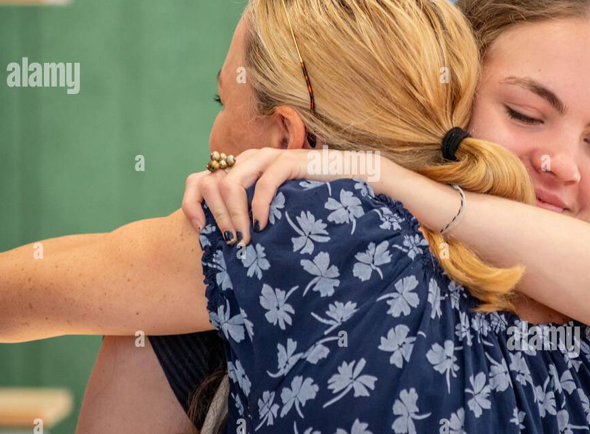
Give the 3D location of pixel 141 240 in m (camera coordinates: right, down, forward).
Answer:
(-0.16, 0.02, 0.89)

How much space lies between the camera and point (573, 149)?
108 cm

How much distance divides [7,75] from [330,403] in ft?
7.86

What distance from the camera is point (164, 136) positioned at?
284 centimetres

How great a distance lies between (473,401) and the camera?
2.57ft

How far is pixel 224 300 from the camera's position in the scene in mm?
807

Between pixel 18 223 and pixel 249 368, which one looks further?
pixel 18 223

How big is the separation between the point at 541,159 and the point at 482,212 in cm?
21

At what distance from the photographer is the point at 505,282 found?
825 millimetres

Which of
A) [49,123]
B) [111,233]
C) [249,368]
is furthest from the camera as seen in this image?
[49,123]

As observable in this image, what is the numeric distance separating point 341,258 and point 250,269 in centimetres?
9

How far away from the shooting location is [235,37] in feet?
3.41

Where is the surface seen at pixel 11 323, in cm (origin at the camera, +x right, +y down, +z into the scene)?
(-32, 12, 97)

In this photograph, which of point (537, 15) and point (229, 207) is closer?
point (229, 207)

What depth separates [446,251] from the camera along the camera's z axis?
2.79 ft

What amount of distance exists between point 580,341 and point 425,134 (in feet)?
0.95

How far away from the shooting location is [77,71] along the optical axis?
2810 millimetres

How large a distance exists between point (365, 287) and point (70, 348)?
2.29m

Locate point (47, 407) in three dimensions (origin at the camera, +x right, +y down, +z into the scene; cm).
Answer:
(-80, 62, 280)

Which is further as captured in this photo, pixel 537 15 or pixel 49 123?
pixel 49 123

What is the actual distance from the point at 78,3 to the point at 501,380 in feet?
7.83

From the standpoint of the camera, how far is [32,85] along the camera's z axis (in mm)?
2900

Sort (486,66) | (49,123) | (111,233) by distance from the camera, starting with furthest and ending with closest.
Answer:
(49,123), (486,66), (111,233)
